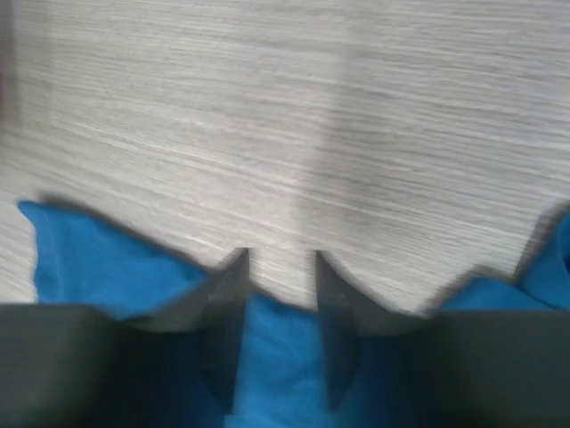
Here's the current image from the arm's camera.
Where along the depth axis is the spot at (125, 259), counting from the camera? Answer in a sentence. The spot at (125, 259) is at a depth of 252 mm.
nearer the camera? the spot at (452, 251) or the spot at (219, 371)
Answer in a sentence. In the depth comparison of the spot at (452, 251) and the spot at (219, 371), the closer one is the spot at (219, 371).
What's the as-the-crow-flies distance from the spot at (219, 371) to the spot at (361, 78)? Answer in a sentence. The vector from the spot at (219, 371) to the spot at (361, 78) has a length of 153 mm.
dist the spot at (381, 125) to the spot at (219, 137)? Answer in a sentence. The direct distance between the spot at (381, 125) and the spot at (219, 137) works out to 94 mm.
Distance of the spot at (361, 78) from the lens? Answer in a sentence. The range from the camera to the spot at (361, 78) is 175 mm.
How far back from the lens is the spot at (335, 121)? Answer in a sentence. The photo places the spot at (335, 121) at a depth of 184 mm.
